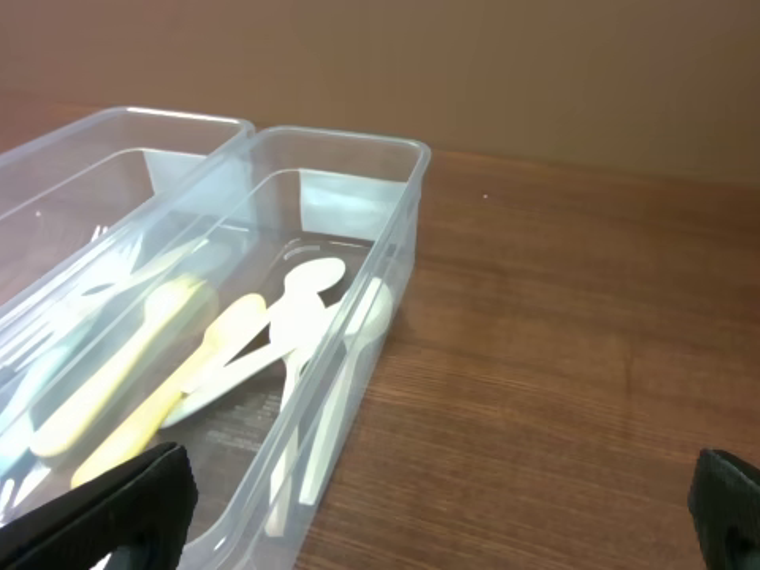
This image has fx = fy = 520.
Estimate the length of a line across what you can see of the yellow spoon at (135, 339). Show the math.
True span ≈ 15.1 cm
Edge pixels: (40, 456), (187, 276)
Apparent span = √((187 − 40)² + (456 − 276)²) = 232 px
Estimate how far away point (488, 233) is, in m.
0.471
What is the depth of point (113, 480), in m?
0.076
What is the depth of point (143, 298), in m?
0.368
